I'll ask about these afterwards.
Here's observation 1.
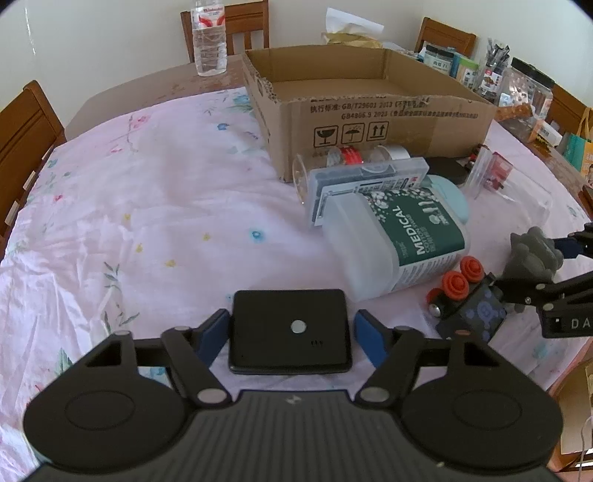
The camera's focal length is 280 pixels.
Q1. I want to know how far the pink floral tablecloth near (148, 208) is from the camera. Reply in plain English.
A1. 21.2 centimetres from the camera.

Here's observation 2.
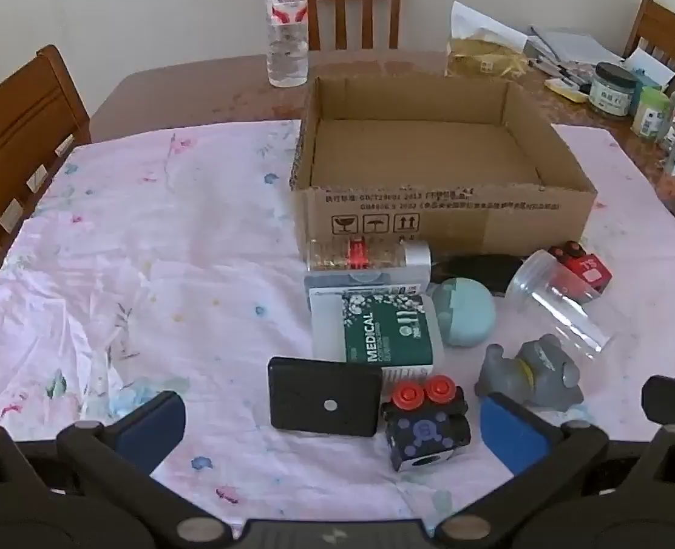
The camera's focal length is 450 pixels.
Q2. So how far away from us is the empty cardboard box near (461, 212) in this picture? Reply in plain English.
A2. 33.9 centimetres or so.

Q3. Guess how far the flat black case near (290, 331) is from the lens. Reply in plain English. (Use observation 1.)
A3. 14.1 centimetres or so.

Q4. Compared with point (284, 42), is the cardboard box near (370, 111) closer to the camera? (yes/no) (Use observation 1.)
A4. yes

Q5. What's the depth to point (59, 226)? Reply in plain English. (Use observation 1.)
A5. It's about 20.1 centimetres away.

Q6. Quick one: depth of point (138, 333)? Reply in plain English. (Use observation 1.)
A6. 14.6 centimetres.

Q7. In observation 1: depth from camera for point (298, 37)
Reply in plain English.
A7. About 105.7 centimetres from the camera.

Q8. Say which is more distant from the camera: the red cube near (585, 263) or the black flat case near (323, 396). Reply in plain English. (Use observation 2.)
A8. The red cube is further away.

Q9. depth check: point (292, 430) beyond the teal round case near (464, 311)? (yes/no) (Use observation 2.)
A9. no

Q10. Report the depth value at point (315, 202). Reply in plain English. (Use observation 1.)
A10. The camera is 17.2 centimetres from point (315, 202).

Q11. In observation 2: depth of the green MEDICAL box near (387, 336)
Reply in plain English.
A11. It's 27.9 centimetres away.

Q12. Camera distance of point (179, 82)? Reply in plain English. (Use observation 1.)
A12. Depth: 43.4 centimetres.

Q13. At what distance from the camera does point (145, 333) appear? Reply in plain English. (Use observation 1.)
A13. About 14.7 centimetres from the camera.

